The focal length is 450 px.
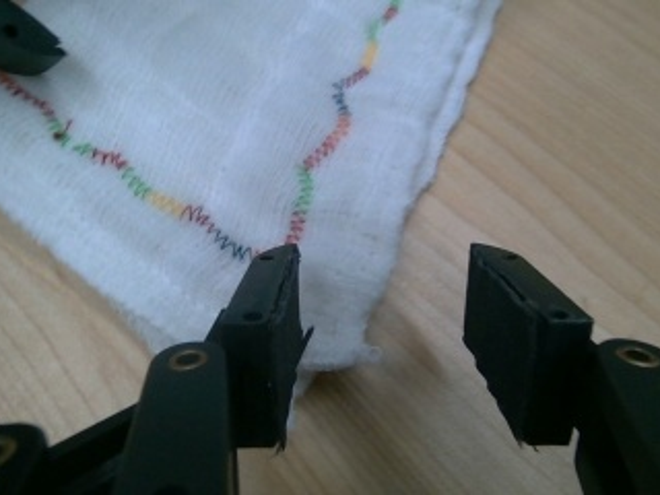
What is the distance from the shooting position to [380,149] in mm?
136

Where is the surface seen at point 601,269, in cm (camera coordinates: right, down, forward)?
(8.3, 0.7, 13.4)

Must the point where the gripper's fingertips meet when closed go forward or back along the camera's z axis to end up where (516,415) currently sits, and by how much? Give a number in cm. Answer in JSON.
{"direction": "back", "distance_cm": 3.8}

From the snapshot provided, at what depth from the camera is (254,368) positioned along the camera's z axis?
6.7 centimetres

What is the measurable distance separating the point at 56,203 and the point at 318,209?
73 mm

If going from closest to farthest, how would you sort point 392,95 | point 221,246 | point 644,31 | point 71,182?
point 221,246 → point 71,182 → point 392,95 → point 644,31

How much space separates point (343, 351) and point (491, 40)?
0.136 metres

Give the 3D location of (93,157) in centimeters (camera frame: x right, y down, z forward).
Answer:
(-6.5, -2.5, 12.5)

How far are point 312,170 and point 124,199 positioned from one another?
0.046 metres

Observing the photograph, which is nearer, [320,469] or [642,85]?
[320,469]

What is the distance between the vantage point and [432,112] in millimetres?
148

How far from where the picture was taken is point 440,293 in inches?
4.97

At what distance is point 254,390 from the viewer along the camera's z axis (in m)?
0.067

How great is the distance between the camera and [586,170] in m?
0.149

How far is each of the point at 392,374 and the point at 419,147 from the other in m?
0.071

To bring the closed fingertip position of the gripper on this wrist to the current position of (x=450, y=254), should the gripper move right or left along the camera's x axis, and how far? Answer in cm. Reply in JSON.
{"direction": "right", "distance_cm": 2.3}

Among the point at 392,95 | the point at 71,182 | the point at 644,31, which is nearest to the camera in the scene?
the point at 71,182

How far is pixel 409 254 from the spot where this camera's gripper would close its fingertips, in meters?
0.022

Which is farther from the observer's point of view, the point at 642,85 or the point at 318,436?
the point at 642,85

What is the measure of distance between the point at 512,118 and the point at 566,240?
0.157ft

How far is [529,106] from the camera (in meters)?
0.158

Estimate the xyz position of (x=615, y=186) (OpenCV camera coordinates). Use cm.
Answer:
(9.6, -2.1, 14.7)

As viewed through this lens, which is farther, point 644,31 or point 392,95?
point 644,31

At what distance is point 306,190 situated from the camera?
4.49 inches

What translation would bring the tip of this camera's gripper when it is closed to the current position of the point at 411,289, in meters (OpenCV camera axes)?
(0.010, 0.003, 0.014)

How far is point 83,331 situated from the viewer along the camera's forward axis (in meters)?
0.115

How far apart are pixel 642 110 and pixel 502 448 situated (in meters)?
0.136
